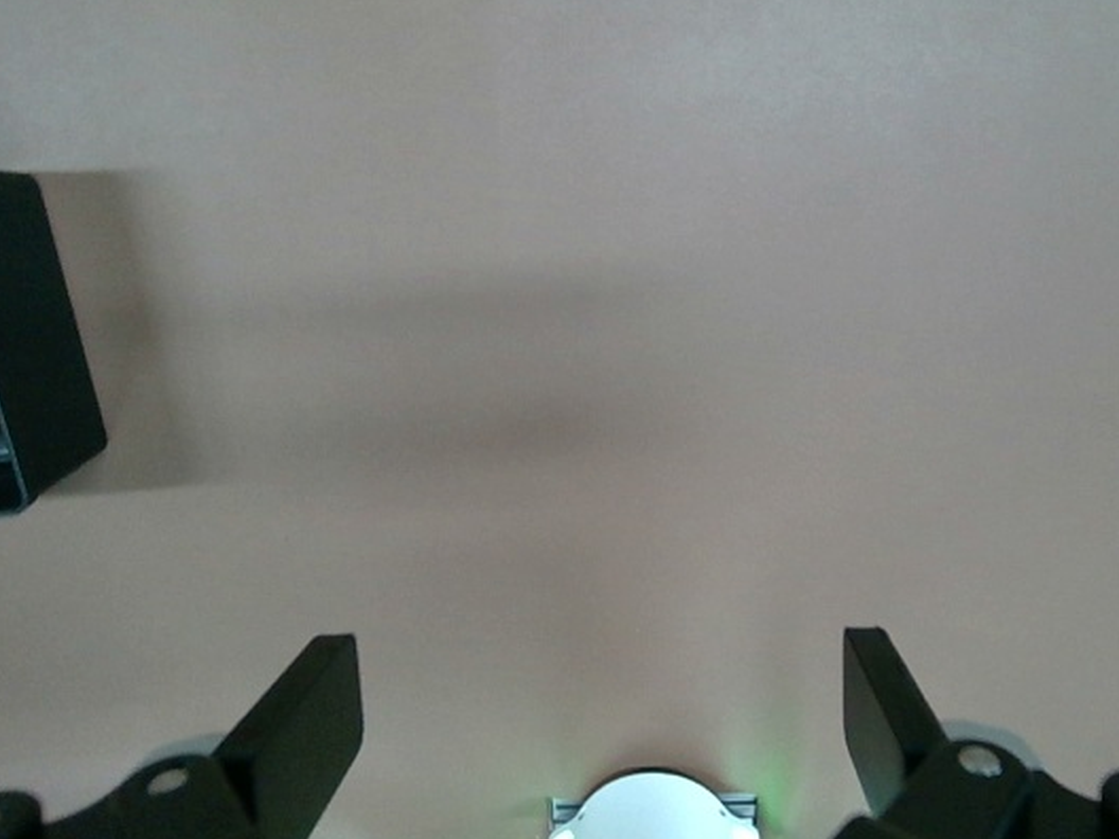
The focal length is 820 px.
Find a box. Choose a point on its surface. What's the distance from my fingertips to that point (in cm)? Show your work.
Where the fingertips would meet: pixel (604, 645), depth ≈ 16.4 cm
Box: pixel (28, 344), depth ≈ 57.6 cm
Ahead = object depth - fingertip depth = 57.6 - 16.4 = 41.2 cm
Right of the fingertips ≈ -43.6 cm
Down from the fingertips ≈ -6.1 cm
Straight-line distance = √(ahead² + right² + down²) = √(41.2² + (-43.6)² + (-6.1)²) = 60.3 cm
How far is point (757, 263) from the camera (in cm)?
63.0
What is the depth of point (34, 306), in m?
0.590
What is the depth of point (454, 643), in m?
0.708
